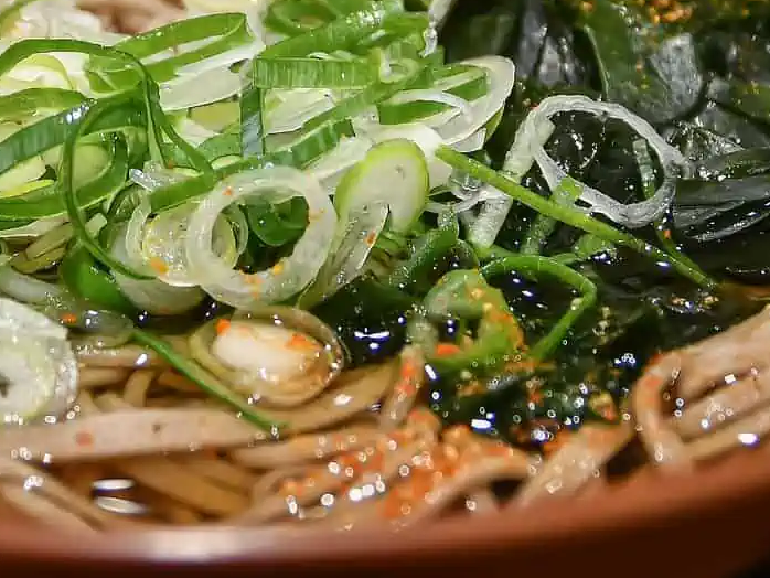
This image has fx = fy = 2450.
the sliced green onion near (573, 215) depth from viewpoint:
0.226 metres.
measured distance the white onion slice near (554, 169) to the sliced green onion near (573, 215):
0.009 metres.
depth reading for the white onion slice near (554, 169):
0.233 metres.
